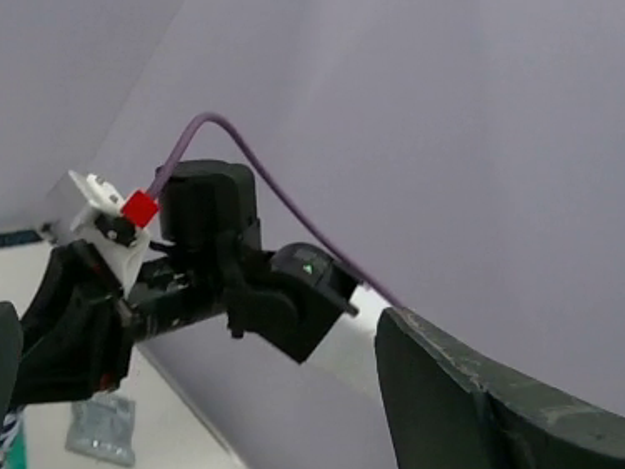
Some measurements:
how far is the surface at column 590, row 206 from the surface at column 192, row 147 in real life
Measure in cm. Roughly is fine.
52 cm
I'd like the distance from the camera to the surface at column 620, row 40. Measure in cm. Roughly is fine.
70 cm
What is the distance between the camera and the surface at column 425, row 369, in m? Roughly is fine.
0.12 m
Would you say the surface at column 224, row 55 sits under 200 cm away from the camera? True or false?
true
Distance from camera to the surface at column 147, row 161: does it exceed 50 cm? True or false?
true
